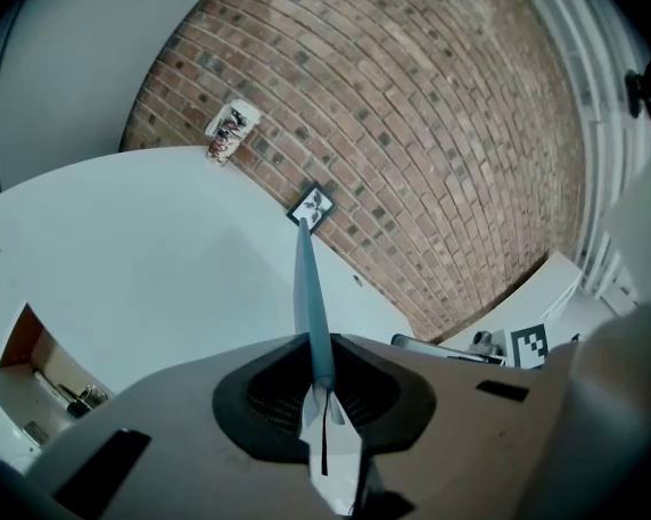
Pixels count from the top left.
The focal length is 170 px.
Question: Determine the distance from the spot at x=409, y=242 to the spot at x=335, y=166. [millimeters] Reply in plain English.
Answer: The spot at x=409, y=242 and the spot at x=335, y=166 are 425mm apart.

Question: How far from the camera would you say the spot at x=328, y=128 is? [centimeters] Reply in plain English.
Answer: The distance from the camera to the spot at x=328, y=128 is 44.1cm.

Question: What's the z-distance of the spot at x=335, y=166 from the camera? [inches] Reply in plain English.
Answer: From where the picture was taken, the spot at x=335, y=166 is about 20.0in away.

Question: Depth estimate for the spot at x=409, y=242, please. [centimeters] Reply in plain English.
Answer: In this image, the depth of the spot at x=409, y=242 is roughly 67.8cm.

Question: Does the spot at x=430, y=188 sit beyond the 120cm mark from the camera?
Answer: Nope.

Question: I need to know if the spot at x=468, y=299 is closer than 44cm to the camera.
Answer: Nope.

